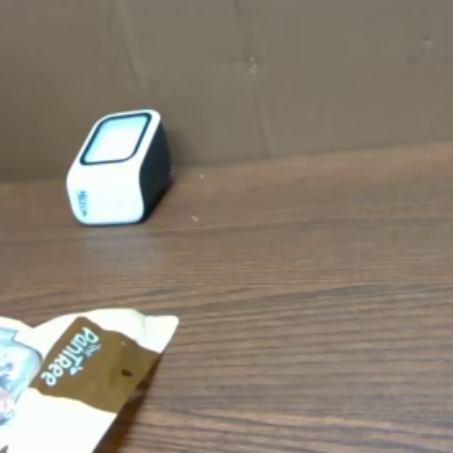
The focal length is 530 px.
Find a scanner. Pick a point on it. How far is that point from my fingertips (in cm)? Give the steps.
Where the fingertips would meet: at (239, 371), depth ≈ 9.5 cm
Scanner: at (116, 165), depth ≈ 56.6 cm
Forward = object depth − fingertip depth = 56.6 − 9.5 = 47.1 cm
Right of the fingertips ≈ -13.1 cm
Down from the fingertips ≈ -4.6 cm
Total distance = √(forward² + right² + down²) = √(47.1² + (-13.1)² + (-4.6)²) = 49.1 cm
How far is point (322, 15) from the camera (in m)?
0.569
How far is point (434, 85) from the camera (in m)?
0.572
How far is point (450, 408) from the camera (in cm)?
29.1
